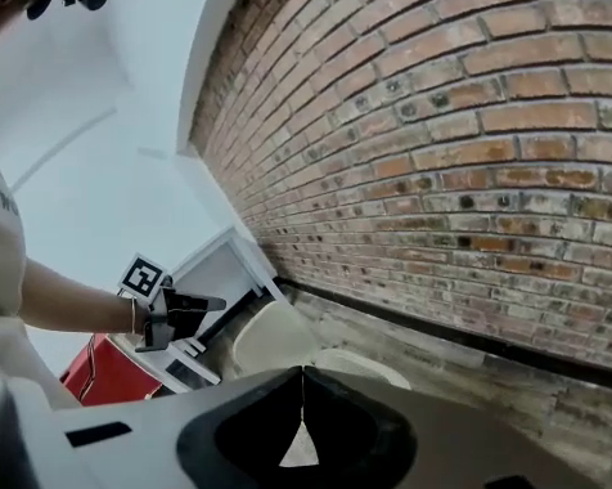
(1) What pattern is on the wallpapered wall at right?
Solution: It's bare brick, not wallpaper.
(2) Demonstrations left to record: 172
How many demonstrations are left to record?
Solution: There are 172 demonstrations left to record.
(3) the depth at the spot at (269, 336)?
Solution: Around 39.6 cm.
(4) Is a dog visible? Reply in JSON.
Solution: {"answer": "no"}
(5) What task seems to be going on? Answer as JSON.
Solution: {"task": "a person is using a gripper device fitted with a square marker"}
(6) What's the distance from my viewpoint to pixel (360, 143)?
Solution: Around 52.5 cm.
(7) distance camera pixel (261, 200)
Solution: Around 113.3 cm.
